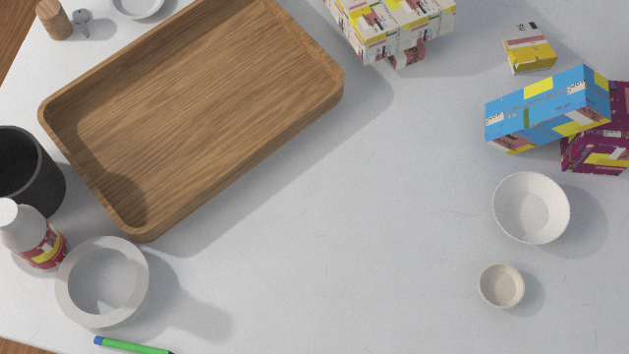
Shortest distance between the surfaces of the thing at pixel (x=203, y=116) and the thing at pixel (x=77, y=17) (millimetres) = 67 millimeters
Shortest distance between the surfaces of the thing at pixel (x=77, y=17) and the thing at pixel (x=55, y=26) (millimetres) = 5 millimeters
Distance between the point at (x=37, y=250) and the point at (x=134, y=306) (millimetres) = 118 millimeters
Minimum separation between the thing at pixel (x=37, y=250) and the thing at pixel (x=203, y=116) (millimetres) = 55 millimeters
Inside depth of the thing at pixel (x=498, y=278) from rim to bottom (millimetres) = 10 millimeters
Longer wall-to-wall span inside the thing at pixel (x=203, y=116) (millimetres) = 315 millimeters
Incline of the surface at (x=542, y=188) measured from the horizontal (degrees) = 39 degrees
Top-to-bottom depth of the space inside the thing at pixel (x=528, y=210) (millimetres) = 18 millimeters
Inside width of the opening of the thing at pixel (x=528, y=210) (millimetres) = 88 millimeters
